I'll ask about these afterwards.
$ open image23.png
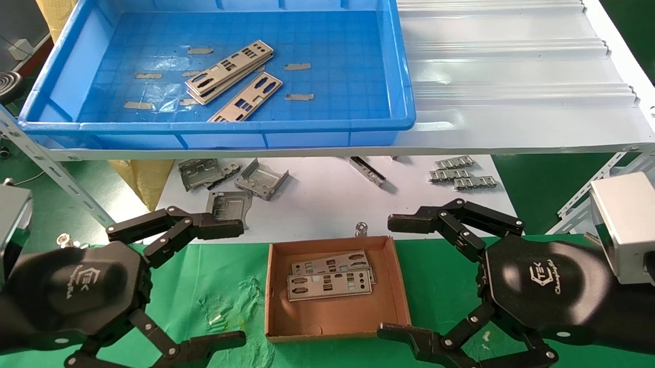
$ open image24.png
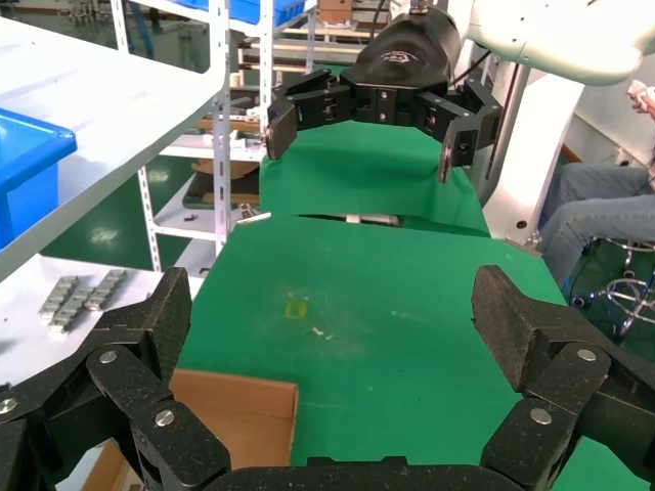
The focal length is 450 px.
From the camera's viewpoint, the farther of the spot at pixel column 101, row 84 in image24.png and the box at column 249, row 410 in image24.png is the spot at pixel column 101, row 84 in image24.png.
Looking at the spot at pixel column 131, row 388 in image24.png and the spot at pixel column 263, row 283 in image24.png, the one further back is the spot at pixel column 263, row 283 in image24.png.
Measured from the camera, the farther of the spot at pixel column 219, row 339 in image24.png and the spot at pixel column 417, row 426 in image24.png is the spot at pixel column 219, row 339 in image24.png.
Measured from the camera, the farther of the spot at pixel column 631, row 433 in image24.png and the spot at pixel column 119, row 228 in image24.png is the spot at pixel column 119, row 228 in image24.png.
